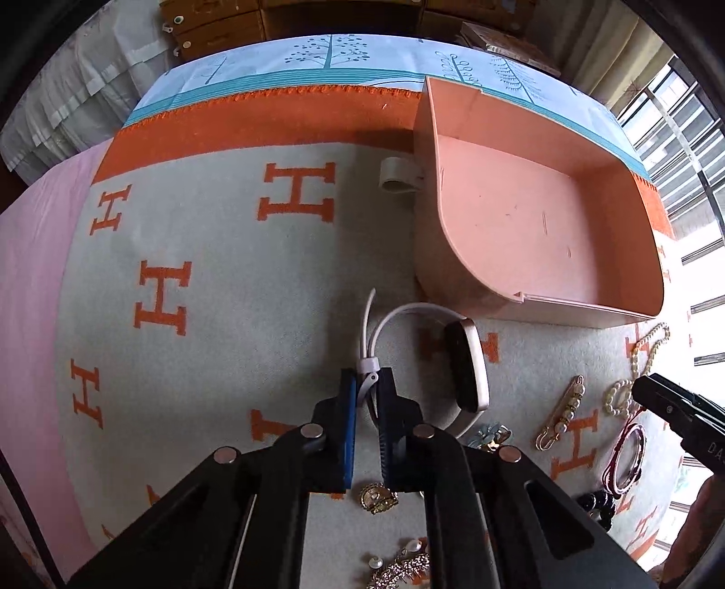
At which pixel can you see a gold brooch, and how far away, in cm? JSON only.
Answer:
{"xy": [376, 496], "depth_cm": 11.3}

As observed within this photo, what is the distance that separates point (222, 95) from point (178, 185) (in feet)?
0.350

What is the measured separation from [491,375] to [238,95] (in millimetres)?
279

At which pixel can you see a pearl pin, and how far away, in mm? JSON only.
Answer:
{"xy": [562, 412], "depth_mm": 124}

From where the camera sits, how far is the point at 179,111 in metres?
0.168

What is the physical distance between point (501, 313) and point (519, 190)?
99 mm

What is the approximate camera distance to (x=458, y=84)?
0.376 feet

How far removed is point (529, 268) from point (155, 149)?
0.293m

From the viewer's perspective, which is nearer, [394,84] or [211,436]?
[211,436]

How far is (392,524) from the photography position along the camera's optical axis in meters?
0.111

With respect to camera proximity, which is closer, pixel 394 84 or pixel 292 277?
pixel 292 277

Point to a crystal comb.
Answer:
[403,571]

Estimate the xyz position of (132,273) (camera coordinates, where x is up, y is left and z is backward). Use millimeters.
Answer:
(22, 148, -135)

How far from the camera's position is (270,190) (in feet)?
0.484

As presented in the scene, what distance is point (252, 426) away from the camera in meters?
0.121

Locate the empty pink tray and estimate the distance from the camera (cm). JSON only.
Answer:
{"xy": [585, 313], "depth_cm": 9.7}

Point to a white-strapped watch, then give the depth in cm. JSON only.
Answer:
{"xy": [467, 367], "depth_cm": 11.5}

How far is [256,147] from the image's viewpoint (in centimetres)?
15.5

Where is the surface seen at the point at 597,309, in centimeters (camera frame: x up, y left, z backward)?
(-0.1, -10.3, -8.8)

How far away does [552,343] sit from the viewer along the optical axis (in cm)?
13.3

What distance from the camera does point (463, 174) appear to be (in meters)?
0.152

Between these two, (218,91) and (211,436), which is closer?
(211,436)
